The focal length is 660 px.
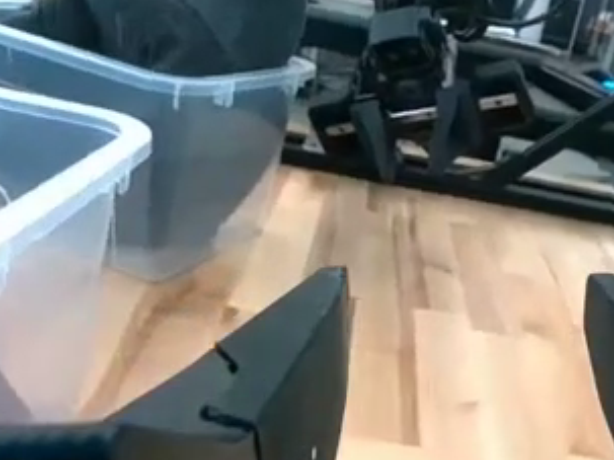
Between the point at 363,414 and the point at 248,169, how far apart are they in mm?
255

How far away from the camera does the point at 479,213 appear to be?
831 millimetres

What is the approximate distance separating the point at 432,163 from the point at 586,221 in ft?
1.389

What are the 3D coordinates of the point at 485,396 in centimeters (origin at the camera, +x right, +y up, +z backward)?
(12.6, -11.7, -45.6)

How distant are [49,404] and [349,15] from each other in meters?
1.009

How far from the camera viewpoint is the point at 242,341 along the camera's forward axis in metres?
0.081

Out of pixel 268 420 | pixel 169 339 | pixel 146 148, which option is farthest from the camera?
pixel 169 339

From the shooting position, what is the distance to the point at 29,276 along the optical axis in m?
0.274

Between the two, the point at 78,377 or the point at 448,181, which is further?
the point at 448,181

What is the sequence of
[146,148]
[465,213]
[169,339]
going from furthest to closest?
[465,213] → [169,339] → [146,148]

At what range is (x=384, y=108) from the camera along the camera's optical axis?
1.857 feet

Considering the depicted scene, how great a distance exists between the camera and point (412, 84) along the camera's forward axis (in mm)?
549

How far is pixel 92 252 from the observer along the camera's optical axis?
333 millimetres

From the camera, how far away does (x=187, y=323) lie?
0.497 meters

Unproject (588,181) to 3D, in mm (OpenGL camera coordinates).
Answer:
(433, 74, -955)

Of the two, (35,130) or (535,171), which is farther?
(535,171)

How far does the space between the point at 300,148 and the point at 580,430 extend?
549mm

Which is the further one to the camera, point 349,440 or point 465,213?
point 465,213

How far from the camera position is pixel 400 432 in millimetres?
409

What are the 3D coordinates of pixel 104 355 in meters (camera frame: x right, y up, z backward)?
(-0.125, -0.079, -0.448)

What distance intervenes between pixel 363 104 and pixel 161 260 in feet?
0.689

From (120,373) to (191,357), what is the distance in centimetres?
4.6

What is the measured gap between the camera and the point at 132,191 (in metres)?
0.516
